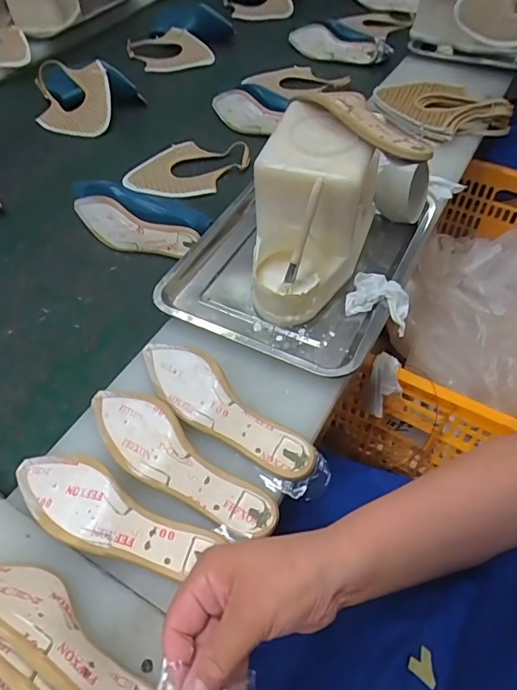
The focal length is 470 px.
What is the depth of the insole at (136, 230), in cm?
77.0
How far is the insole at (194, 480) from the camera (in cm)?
48.4
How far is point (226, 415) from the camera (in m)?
0.506
